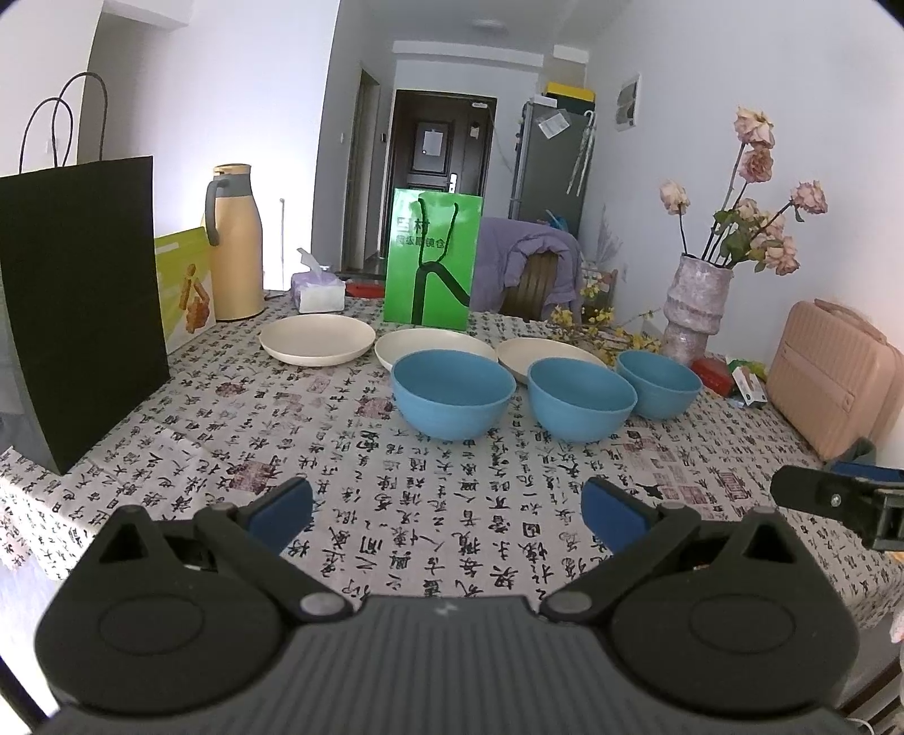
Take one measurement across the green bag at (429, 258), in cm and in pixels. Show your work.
Actual size ≈ 17.5 cm
Opposite edges: (389, 253), (473, 264)
Size in the image = √((473 - 389)² + (264 - 253)²) = 85 px
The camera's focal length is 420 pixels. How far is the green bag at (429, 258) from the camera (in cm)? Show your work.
Distance from the camera = focal length · actual size / size in the image = 420 · 17.5 / 85 = 86.5 cm
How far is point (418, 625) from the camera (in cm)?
5.3
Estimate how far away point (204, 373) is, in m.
0.597
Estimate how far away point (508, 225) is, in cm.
151.0
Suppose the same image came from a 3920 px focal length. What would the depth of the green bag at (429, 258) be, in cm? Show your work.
Distance from the camera = focal length · actual size / size in the image = 3920 · 17.5 / 85 = 807.1 cm
